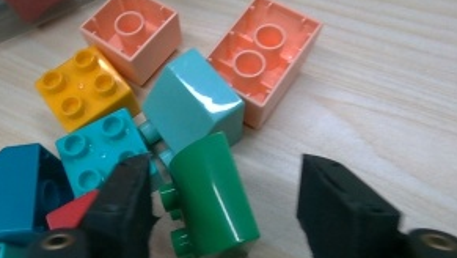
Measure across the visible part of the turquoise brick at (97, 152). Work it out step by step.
Real size ≈ 3.1 cm
Endpoints: (65, 169), (138, 133)
Apparent size = √((138 - 65)² + (169 - 133)²) = 81 px
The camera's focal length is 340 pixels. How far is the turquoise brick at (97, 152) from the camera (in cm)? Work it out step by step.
Depth = focal length · real size / apparent size = 340 · 3.1 / 81 = 13.0 cm
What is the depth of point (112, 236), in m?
0.067
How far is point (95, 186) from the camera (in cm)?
12.4
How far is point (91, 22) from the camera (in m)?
0.151
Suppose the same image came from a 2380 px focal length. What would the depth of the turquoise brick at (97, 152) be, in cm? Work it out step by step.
Depth = focal length · real size / apparent size = 2380 · 3.1 / 81 = 91.1 cm
